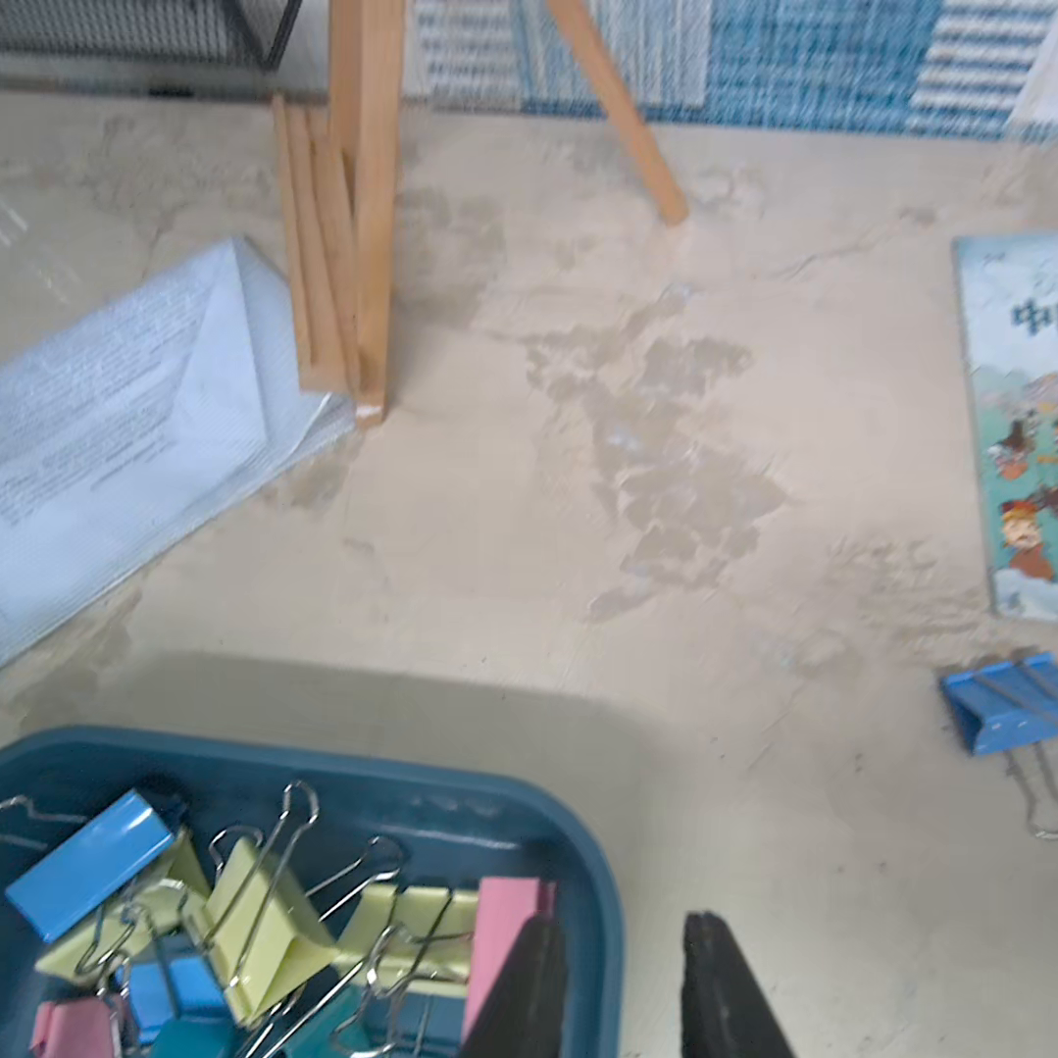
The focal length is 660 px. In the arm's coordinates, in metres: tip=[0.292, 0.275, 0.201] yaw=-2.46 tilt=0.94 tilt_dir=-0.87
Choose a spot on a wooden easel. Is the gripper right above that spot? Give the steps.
Wooden easel: pixel (361, 203)
Where the gripper would land: (640, 951)
Offset right in the picture ≈ -0.117 m
Offset up in the picture ≈ 0.265 m
Picture right, in the arm's axes = (cos(yaw), sin(yaw)) = (cos(-2.46), sin(-2.46)) = (-0.777, -0.630)
Picture up, in the arm's axes = (-sin(yaw), cos(yaw)) = (0.630, -0.777)
Move = offset right × picture right + offset up × picture up = -0.117 × (-0.777, -0.630) + 0.265 × (0.630, -0.777) = (0.258, -0.132) m
New position = tip + move = (0.292, 0.275) + (0.258, -0.132) = (0.550, 0.143) m
Distance to move = √(0.258² + (-0.132)²) = 0.290 m
Lined up (within 0.02 m)? 0.290 ≥ 0.02, so no
